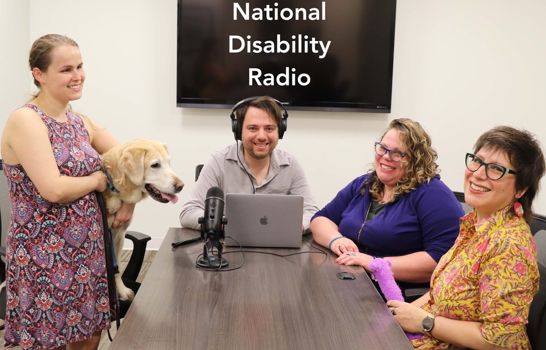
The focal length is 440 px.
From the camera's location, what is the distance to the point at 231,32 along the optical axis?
3744 millimetres

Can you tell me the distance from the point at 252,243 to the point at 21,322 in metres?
0.87

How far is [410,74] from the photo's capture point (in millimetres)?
3906

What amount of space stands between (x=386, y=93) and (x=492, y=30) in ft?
3.55

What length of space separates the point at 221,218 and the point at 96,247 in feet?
1.64

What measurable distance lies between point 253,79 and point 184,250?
232 centimetres

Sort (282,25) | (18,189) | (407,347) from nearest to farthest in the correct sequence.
1. (407,347)
2. (18,189)
3. (282,25)

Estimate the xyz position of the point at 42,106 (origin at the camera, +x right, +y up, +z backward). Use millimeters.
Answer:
(-826, 245, -1571)

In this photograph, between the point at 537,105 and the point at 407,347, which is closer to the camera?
the point at 407,347

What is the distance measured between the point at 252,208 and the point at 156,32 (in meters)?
2.67

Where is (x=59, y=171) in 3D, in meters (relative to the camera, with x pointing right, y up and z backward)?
(-0.74, 0.01, -1.51)

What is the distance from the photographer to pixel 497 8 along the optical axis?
381cm

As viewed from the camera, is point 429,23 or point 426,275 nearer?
point 426,275

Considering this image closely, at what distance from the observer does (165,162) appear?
195 centimetres

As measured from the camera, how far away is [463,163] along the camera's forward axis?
400cm

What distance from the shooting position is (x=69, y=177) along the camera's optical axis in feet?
5.00

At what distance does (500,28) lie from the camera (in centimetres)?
383

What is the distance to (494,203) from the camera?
50.2 inches

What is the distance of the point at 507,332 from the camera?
1149 millimetres

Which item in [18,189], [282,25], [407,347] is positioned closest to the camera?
[407,347]

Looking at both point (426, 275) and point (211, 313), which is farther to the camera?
point (426, 275)

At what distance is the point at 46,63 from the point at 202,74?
2304 mm

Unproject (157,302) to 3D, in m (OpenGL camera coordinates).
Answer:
(-0.33, -0.37, -1.27)
